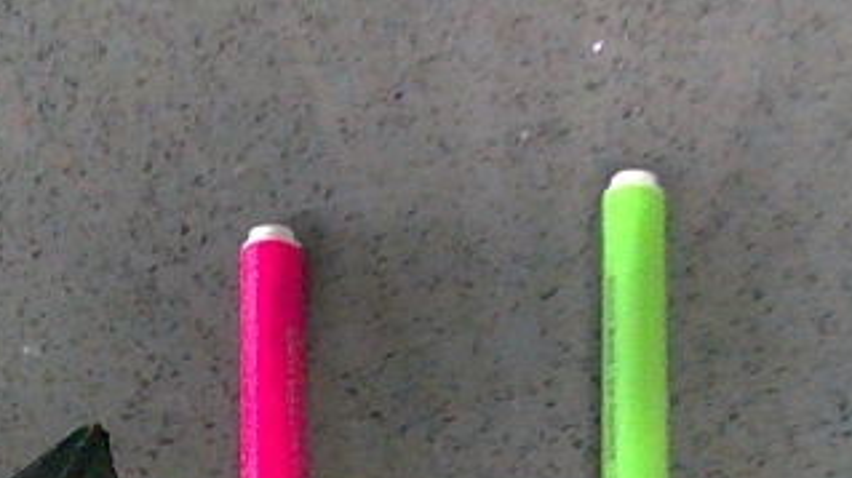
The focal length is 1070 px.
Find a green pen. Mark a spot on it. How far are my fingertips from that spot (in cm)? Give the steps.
Where the fingertips would meet: pixel (536, 463), depth: about 10.0 cm
Green pen: pixel (631, 209), depth: about 27.0 cm
Forward = object depth - fingertip depth = 27.0 - 10.0 = 17.0 cm
Right of the fingertips: about 3.7 cm
Down from the fingertips: about -2.6 cm
Total distance = sqrt(forward^2 + right^2 + down^2) = sqrt(17.0^2 + 3.7^2 + (-2.6)^2) = 17.6 cm
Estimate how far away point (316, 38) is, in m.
0.310
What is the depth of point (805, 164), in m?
0.283
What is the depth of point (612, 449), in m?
0.251
